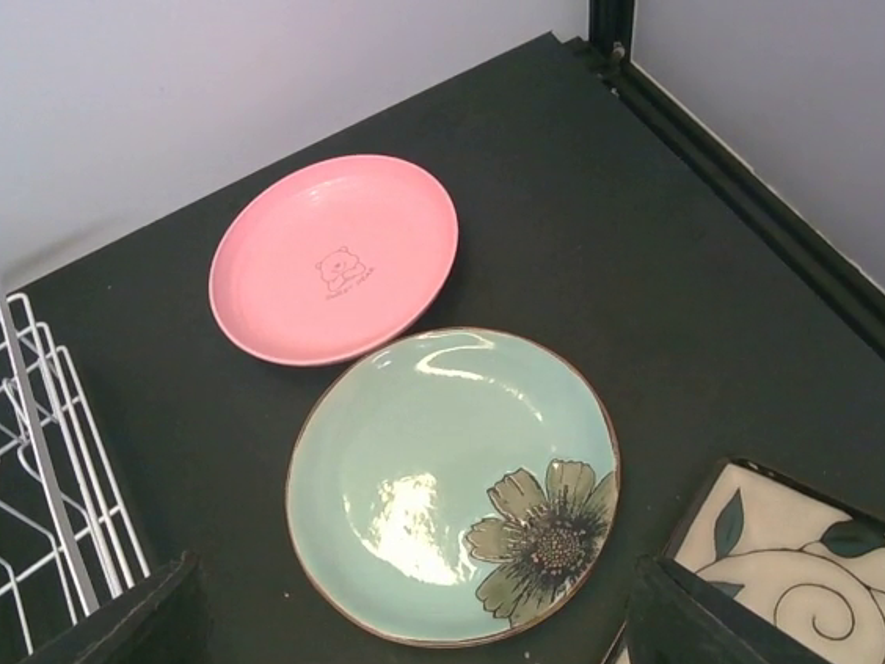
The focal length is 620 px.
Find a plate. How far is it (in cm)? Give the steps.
Pixel: (454, 474)
Edges: (289, 474), (615, 501)
Span in pixels = sqrt((615 - 289)^2 + (501 - 474)^2) = 327 px
True span: about 19.5 cm
Distance from the camera = focal length * true span / span in pixels = 620 * 19.5 / 327 = 37.0 cm
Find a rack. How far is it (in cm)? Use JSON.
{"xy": [21, 540], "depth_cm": 44.2}
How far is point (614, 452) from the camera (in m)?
0.344
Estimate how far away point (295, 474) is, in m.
0.389
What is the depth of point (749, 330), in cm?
38.2
